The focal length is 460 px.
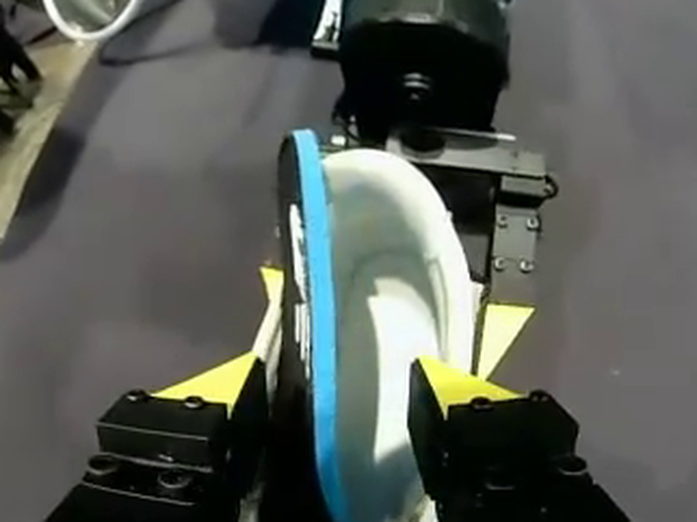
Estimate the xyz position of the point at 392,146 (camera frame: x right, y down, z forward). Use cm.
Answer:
(2.0, -5.2, 20.1)

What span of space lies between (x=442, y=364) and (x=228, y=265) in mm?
185

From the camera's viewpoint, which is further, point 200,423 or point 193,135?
point 193,135

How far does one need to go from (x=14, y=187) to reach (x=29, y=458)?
1.764m

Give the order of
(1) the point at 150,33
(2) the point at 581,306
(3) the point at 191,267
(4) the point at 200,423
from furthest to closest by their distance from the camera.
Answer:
(1) the point at 150,33 → (3) the point at 191,267 → (2) the point at 581,306 → (4) the point at 200,423

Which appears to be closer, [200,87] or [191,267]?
[191,267]

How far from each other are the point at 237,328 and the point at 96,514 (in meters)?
0.192

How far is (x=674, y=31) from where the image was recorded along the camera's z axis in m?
0.268

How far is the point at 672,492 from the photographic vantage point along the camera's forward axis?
167 millimetres

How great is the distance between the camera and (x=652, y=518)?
0.165 meters

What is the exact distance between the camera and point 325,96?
0.307 m

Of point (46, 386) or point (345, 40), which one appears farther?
point (46, 386)

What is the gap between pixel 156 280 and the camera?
0.905ft

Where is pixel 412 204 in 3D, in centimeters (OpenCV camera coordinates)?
(1.9, -1.7, 13.7)

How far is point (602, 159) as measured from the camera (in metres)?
0.245

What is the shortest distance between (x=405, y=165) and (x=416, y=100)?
50 millimetres

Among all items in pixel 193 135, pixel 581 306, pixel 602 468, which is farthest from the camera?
pixel 193 135

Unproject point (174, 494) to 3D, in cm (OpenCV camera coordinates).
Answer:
(-3.0, 4.3, 7.0)

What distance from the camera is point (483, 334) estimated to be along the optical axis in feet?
0.605

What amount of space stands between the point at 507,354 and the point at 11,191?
6.447 feet

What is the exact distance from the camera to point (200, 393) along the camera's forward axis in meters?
0.097

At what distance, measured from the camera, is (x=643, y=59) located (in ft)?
0.868

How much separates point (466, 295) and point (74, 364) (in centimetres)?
25.8
